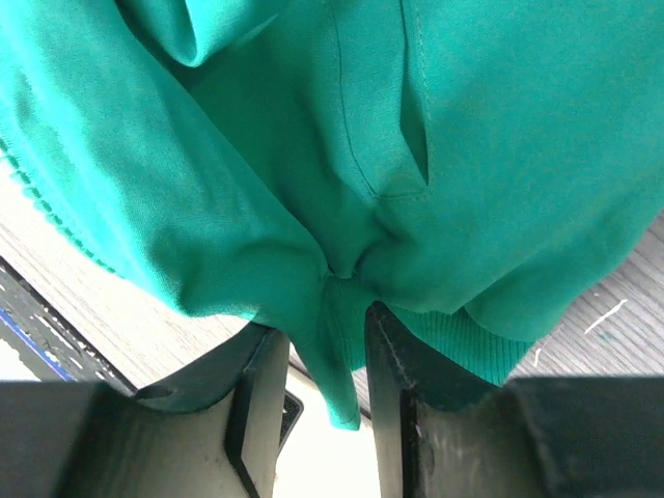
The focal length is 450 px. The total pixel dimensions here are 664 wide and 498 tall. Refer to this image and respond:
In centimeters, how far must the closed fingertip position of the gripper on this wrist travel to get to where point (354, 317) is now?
1.1

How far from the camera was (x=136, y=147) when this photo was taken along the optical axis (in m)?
0.103

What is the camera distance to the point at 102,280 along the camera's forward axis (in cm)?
26.5

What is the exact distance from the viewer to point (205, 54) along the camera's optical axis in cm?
11.5

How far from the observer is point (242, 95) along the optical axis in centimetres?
13.1

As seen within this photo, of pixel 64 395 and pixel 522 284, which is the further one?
pixel 522 284

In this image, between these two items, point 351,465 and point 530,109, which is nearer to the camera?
point 530,109

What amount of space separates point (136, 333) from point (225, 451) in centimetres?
23.7

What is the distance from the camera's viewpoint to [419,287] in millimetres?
125

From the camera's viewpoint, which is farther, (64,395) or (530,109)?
(530,109)

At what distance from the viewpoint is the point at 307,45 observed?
0.391ft

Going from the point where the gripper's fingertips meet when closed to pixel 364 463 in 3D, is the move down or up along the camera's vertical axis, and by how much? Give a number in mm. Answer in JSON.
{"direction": "down", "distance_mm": 78}

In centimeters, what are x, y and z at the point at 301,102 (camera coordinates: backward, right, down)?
(-12.7, -0.9, -4.1)

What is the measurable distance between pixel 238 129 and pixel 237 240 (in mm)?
38

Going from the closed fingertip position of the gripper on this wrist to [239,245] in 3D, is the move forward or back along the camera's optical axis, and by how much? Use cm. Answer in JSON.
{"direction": "back", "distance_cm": 3.2}

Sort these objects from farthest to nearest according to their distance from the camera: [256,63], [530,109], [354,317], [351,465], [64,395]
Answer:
[351,465]
[354,317]
[256,63]
[530,109]
[64,395]

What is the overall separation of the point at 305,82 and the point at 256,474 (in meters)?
0.097

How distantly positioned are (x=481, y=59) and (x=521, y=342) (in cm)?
7.6

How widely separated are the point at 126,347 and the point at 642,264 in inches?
11.08

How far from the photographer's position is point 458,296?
121 millimetres

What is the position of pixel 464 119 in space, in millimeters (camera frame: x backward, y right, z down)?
(-105, 31, -30)

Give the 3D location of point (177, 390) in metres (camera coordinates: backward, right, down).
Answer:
(-0.073, -0.025, 0.023)

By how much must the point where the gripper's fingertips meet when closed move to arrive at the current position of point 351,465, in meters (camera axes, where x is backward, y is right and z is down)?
(-0.058, 0.011, 0.081)

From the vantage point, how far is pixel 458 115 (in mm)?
105

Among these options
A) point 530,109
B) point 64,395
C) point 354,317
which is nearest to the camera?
point 64,395

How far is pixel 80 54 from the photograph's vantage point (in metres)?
0.096

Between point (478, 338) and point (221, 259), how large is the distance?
0.076m
